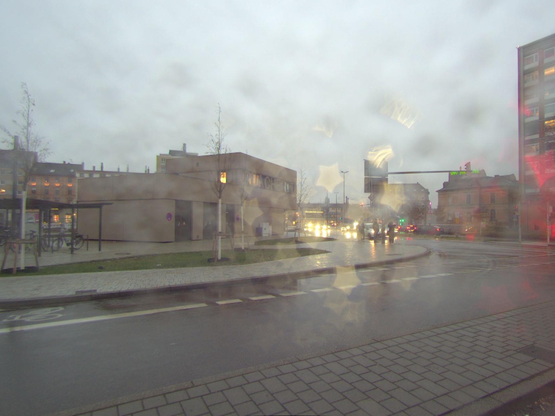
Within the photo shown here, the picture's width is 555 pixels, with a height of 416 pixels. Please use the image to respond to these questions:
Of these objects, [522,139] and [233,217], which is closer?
[233,217]

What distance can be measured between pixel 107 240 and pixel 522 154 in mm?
80143

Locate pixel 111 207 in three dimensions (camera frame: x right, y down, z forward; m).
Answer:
(-12.10, -0.06, 25.43)

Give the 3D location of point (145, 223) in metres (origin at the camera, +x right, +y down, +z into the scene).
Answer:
(-9.05, 1.01, 23.78)

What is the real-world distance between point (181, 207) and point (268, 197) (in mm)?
13800

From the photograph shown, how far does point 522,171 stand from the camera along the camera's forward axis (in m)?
70.6

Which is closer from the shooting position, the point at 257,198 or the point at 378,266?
the point at 378,266

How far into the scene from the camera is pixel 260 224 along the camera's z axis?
34.1 meters

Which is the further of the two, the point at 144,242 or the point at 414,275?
the point at 144,242

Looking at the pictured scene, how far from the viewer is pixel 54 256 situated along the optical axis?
601 inches

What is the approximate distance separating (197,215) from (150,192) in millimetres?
4001

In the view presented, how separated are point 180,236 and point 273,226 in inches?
551

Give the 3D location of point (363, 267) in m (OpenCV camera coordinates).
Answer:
(2.65, 1.77, 10.48)

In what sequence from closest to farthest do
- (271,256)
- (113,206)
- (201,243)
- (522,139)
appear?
(271,256)
(201,243)
(113,206)
(522,139)

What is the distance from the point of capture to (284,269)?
9.68 metres

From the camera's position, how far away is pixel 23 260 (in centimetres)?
1396

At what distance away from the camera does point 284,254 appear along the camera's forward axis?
14.8 meters

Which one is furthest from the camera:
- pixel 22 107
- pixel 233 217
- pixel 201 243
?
pixel 233 217

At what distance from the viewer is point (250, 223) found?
3333cm

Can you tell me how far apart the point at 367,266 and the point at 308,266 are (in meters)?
1.92

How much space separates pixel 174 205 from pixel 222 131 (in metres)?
11.4

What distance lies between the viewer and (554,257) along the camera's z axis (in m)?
24.2

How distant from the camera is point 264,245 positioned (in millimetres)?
20708
